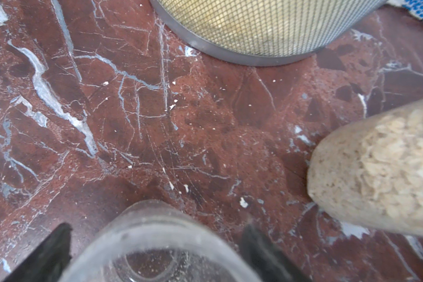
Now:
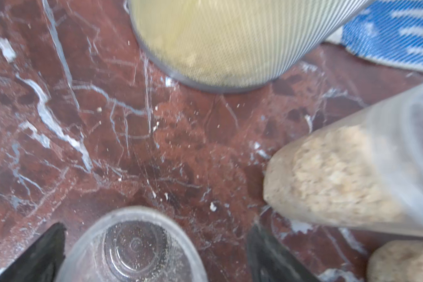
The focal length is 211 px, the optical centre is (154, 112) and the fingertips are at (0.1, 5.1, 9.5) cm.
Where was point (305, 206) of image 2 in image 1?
[378, 209]
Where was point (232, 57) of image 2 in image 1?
[274, 17]
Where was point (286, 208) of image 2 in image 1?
[343, 209]
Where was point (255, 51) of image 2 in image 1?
[303, 8]
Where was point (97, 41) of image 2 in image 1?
[103, 3]
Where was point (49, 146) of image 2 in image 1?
[46, 125]
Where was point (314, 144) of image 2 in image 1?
[391, 126]
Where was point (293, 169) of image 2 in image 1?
[360, 160]
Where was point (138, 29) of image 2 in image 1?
out of view
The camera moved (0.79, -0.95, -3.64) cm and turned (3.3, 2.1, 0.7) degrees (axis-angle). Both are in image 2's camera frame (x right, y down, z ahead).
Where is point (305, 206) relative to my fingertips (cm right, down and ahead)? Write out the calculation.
Same point in image 1: (378, 209)
Lens distortion: small
Without the rotation = (378, 209) rotated by (-3.3, -2.1, -0.7) degrees = (369, 217)
Parallax in x = 369 − 305 = 64 px
Pixels from centre = 369 − 154 = 215 px
Depth = (focal length × move right − pixels from centre × move ahead) / parallax = (211 × 0.79 − 215 × (-3.64)) / 64 = (166.69 − (-782.6)) / 64 = 949.29 / 64 = 14.8 cm
Right of the camera ≈ 10.7 cm
Down from the camera ≈ 6.1 cm
Offset = (right, down, depth) − fingertips = (10.7, 6.1, 14.8) − (0.1, 5.1, 9.5) = (10.6, 1.0, 5.3) cm
Between the fingers? no
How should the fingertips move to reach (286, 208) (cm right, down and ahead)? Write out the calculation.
Same point in image 1: (343, 209)
Lens distortion: small
Without the rotation = (343, 209) rotated by (-3.3, -2.1, -0.7) degrees = (336, 218)
Parallax in x = 336 − 286 = 50 px
Pixels from centre = 336 − 154 = 182 px
Depth = (focal length × move right − pixels from centre × move ahead) / parallax = (211 × 0.79 − 182 × (-3.64)) / 50 = (166.69 − (-662.48)) / 50 = 829.17 / 50 = 16.6 cm
Right of the camera ≈ 10.4 cm
Down from the camera ≈ 7.1 cm
Offset = (right, down, depth) − fingertips = (10.4, 7.1, 16.6) − (0.1, 5.1, 9.5) = (10.3, 2.0, 7.1) cm
Between the fingers? no
